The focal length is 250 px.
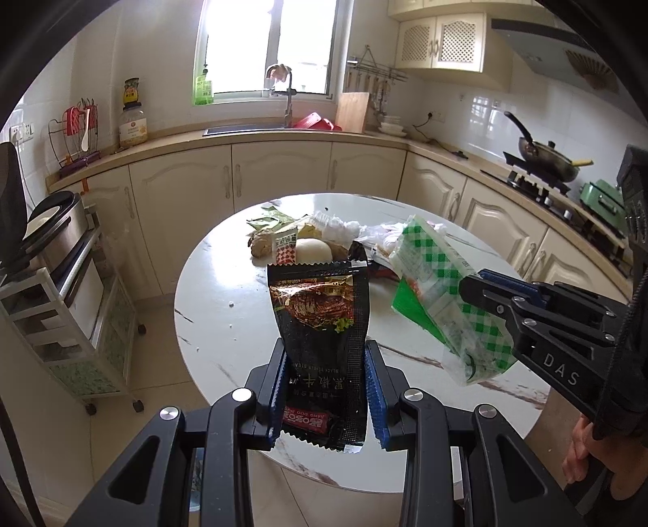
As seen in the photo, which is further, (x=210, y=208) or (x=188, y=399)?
(x=210, y=208)

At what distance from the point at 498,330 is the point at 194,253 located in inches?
14.64

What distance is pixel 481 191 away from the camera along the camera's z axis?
83.0 cm

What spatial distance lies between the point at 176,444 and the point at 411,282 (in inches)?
7.59

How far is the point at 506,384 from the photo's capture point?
20.9 cm

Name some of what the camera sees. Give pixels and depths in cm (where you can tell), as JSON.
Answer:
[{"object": "rice cooker", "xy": [61, 251]}, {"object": "round marble table", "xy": [219, 324], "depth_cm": 24.3}, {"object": "black snack packet", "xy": [320, 324], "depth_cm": 10.5}, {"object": "pan", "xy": [547, 162]}, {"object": "sink", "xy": [276, 130], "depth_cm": 91.8}]

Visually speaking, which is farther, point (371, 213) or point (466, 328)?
point (371, 213)

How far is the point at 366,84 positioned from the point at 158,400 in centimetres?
203.9

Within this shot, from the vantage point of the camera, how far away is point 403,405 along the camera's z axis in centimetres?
7.4

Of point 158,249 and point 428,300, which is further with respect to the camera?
point 158,249

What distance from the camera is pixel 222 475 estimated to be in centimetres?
4.5

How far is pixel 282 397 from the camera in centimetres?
9.1

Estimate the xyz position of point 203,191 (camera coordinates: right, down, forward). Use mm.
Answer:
(-478, -350, 871)

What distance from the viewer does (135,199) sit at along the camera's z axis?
0.743 metres

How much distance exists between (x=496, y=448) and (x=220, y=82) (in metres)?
1.689

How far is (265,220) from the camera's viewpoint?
0.404m

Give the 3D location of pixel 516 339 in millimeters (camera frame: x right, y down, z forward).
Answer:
(88, 27, 92)

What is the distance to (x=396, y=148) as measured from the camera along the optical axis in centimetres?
111.1
